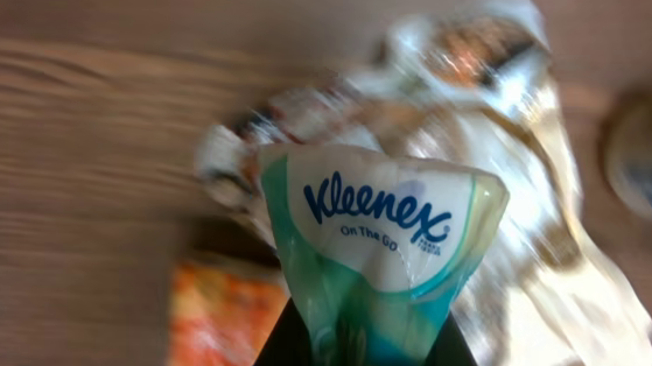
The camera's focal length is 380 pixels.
distance between the surface at [400, 49] and the surface at [156, 188]: 126 millimetres
the surface at [156, 188] or the surface at [400, 49] in front: The surface at [400, 49]
distance the surface at [118, 97] to the surface at [135, 26]: 32 millimetres
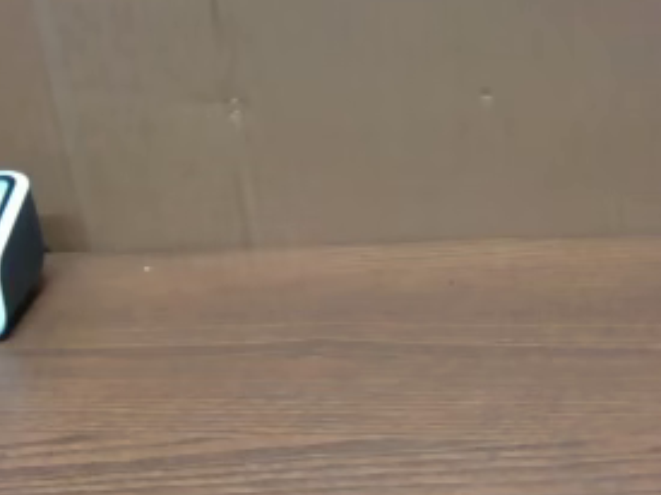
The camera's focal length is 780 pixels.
distance between the surface at [366, 133] and the surface at [6, 210]: 276 millimetres
distance the surface at [517, 94] to the surface at [614, 106]: 70 millimetres
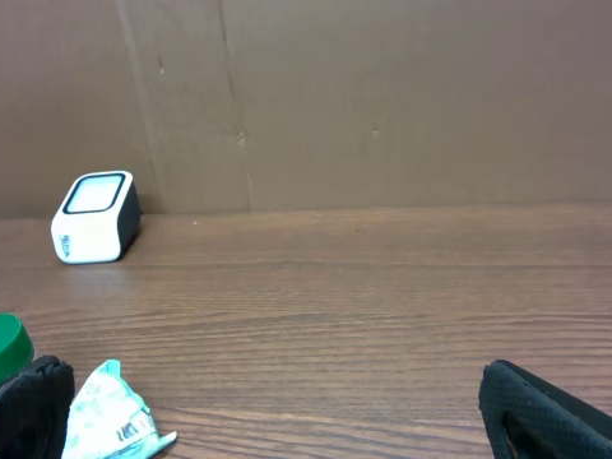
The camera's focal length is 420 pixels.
distance between the surface at [249, 390] and the surface at [256, 366]: 27 millimetres
distance the surface at [225, 42] to the surface at [166, 276]: 321 millimetres
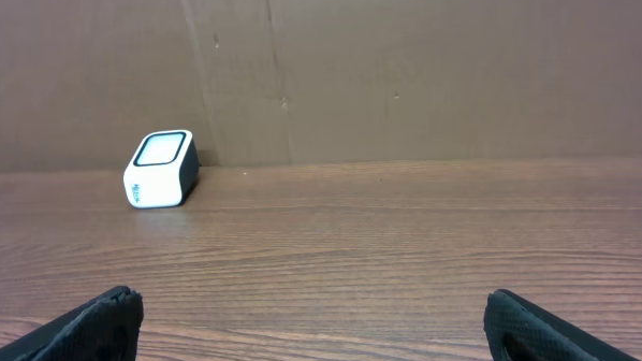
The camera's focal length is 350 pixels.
distance between the surface at [571, 53] and the surface at [436, 43]: 196 millimetres
distance the surface at [534, 321] to the surface at [61, 291]: 473 millimetres
